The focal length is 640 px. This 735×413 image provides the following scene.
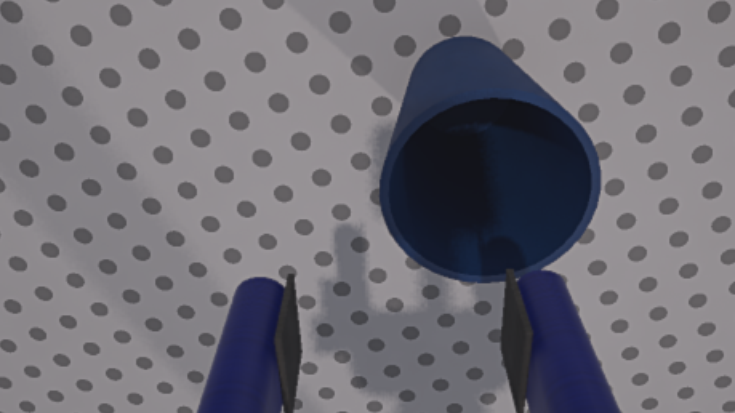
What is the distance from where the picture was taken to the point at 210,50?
0.281 metres

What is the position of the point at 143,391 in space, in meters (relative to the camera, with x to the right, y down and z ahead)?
(-0.132, 0.109, 0.387)

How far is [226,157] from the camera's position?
308 millimetres

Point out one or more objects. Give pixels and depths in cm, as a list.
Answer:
- cup [485,167]: 26.7 cm

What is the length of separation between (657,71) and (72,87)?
0.867 ft

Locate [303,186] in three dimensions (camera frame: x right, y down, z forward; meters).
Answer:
(-0.031, -0.010, 0.313)

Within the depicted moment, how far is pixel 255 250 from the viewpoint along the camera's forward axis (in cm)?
33.3

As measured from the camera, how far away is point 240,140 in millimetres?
303

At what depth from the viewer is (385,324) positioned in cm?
35.4

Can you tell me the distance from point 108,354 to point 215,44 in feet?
0.653

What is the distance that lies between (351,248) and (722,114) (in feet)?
0.618

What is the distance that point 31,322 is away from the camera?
1.194ft

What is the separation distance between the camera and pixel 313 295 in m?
0.346

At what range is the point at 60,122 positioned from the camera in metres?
0.302
